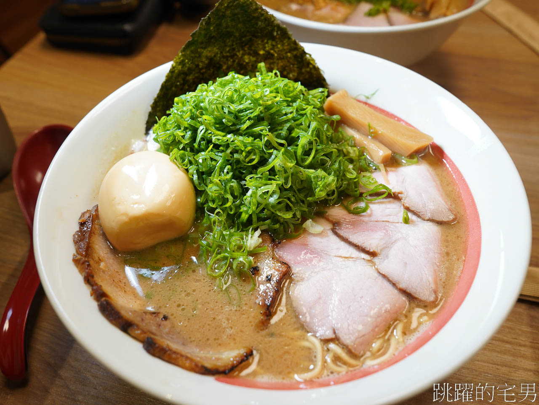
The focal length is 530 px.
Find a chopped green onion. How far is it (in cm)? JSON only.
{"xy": [259, 162], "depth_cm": 25.9}
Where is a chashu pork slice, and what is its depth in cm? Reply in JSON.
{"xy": [134, 305], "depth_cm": 23.2}
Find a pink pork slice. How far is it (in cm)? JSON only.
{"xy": [339, 291], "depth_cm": 23.7}
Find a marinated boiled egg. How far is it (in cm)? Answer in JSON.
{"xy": [145, 201], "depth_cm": 23.8}
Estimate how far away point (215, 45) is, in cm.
29.9
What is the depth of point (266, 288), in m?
0.237
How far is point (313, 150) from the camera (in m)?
0.259
